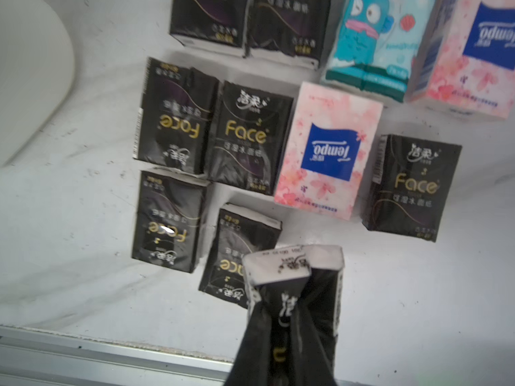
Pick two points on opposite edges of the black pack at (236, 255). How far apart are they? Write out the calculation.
Physical span ~ 6.5 cm
Endpoints: (220, 298), (254, 211)
Apparent span = sqrt((254 - 220)**2 + (298 - 211)**2) = 93 px
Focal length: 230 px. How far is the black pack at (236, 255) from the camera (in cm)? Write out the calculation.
Depth = focal length * physical span / apparent span = 230 * 6.5 / 93 = 16.1 cm
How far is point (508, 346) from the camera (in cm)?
19.1
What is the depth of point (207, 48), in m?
0.157
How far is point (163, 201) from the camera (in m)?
0.159
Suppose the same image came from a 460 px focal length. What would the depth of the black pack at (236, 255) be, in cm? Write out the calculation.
Depth = focal length * physical span / apparent span = 460 * 6.5 / 93 = 32.2 cm
